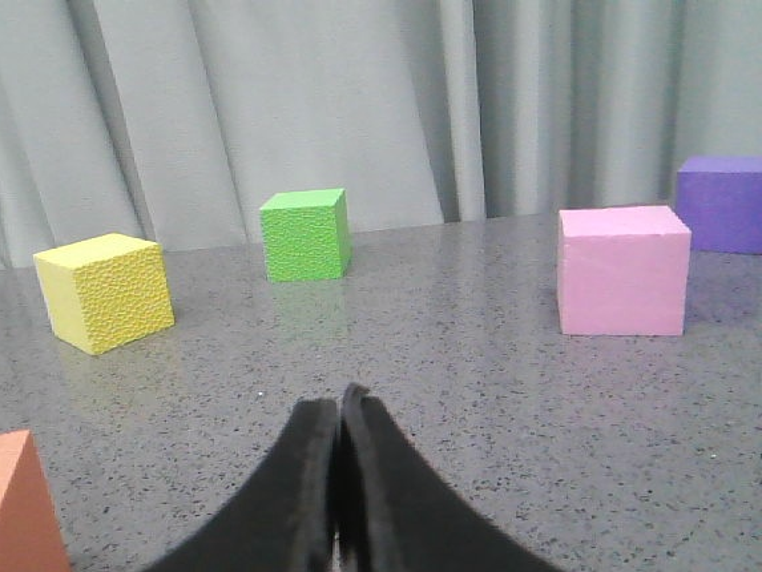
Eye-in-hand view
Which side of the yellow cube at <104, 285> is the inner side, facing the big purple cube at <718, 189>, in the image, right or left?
Right
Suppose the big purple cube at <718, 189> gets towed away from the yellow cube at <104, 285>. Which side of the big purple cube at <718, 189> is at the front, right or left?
Right
